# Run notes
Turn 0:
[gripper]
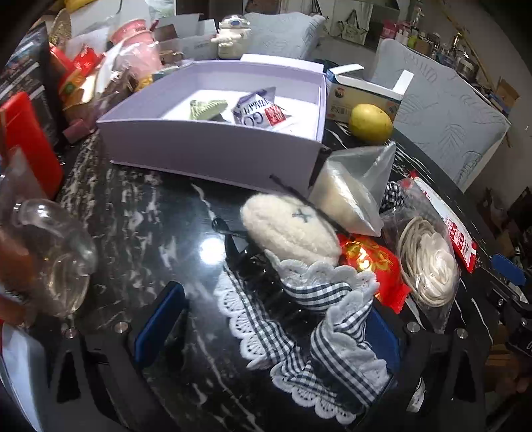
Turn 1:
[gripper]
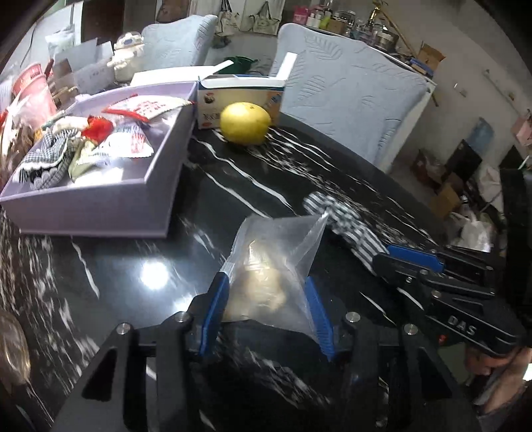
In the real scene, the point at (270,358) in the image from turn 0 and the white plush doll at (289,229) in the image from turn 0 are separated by 7.1 cm, point to point.
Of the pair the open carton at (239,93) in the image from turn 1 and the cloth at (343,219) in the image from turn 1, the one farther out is the open carton.
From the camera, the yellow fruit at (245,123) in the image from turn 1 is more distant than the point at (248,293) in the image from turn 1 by 7.0 cm.
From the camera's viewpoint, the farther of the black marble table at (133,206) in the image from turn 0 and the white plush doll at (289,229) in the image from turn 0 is the black marble table.
